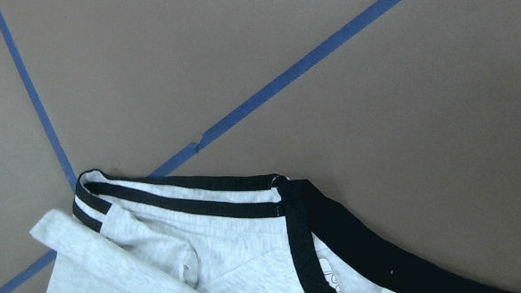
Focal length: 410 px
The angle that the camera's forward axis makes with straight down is 23°.
